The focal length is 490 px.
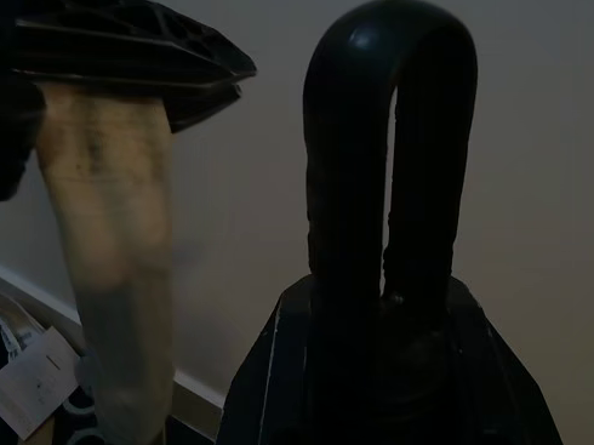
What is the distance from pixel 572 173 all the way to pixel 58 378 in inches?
24.57

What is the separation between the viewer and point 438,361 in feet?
0.233

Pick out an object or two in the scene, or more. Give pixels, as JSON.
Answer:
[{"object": "black looped handle", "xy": [390, 22]}]

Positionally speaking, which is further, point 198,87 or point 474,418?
point 198,87

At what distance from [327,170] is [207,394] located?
0.590 meters

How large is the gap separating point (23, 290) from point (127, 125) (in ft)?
2.130

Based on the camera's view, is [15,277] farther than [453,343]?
Yes

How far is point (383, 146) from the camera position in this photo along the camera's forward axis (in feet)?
0.201

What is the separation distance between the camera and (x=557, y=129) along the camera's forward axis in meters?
0.288

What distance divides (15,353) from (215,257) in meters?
0.338

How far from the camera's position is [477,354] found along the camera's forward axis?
6.8 centimetres

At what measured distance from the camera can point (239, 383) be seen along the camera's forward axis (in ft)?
0.228

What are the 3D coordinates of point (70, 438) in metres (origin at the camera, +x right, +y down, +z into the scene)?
(-0.266, 0.254, 0.610)

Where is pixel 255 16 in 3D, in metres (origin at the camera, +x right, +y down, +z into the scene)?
(-0.029, -0.146, 0.340)

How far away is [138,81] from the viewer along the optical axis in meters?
0.122

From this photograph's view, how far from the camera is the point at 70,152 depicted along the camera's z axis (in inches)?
4.57

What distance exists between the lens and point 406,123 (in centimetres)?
6.6
